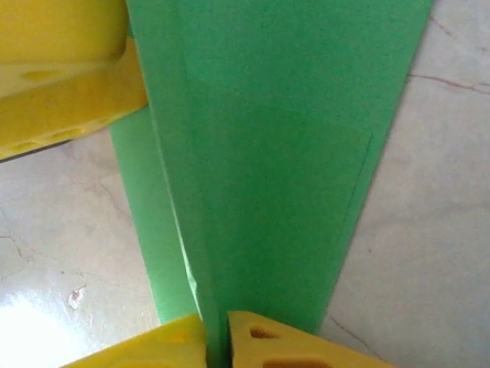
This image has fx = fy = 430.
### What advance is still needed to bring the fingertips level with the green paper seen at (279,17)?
29 millimeters

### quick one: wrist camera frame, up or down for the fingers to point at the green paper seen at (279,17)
up

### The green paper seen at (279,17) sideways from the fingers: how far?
right by 13 millimeters

